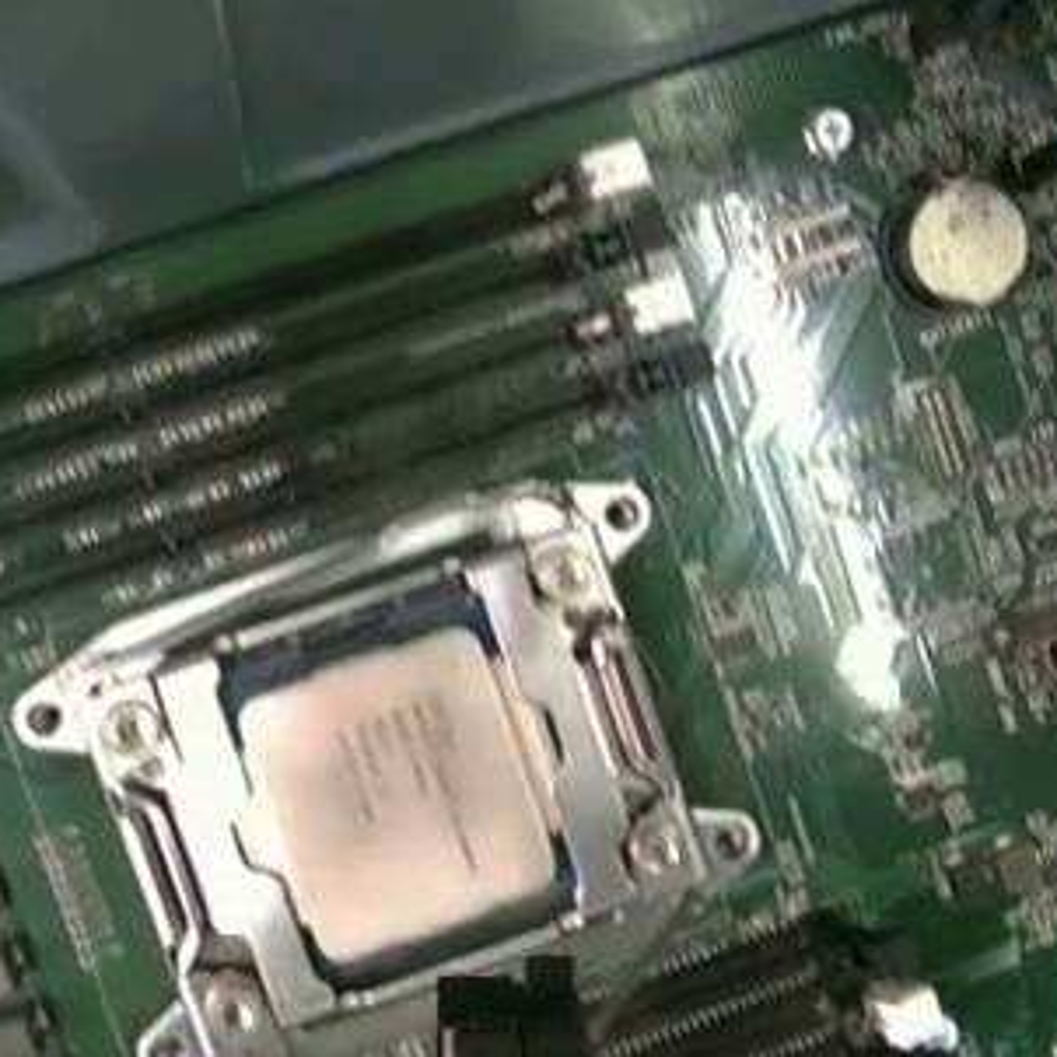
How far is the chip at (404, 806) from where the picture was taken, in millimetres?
It's about 209mm away.
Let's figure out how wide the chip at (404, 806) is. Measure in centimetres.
The chip at (404, 806): about 4.5cm.
